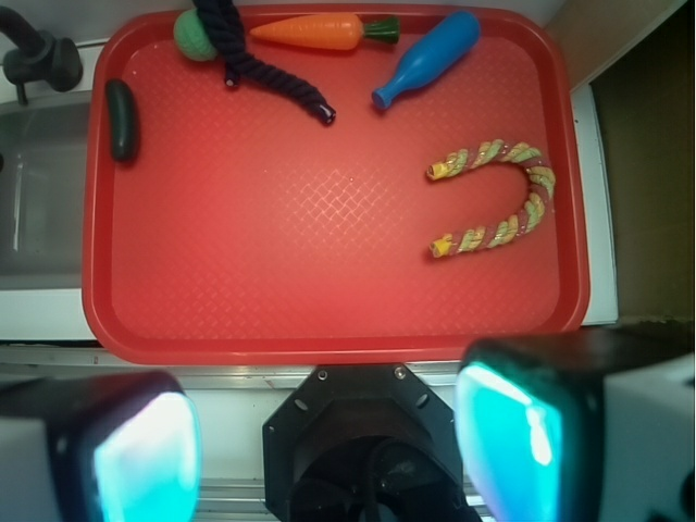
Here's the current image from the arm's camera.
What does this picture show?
A red tray seen from above holds a toy carrot, a blue bottle-shaped object, a dark green cucumber-like object, a green ball, a dark rope and a curved multicoloured rope, with gripper parts at the bottom edge.
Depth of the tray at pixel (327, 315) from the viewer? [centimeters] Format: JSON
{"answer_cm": 29.4}
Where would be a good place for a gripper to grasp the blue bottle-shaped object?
Around its narrow neck
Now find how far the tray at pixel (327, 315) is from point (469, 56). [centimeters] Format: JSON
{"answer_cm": 26.5}
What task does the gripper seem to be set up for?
It seems to be set up to pick up or move objects on a tray.
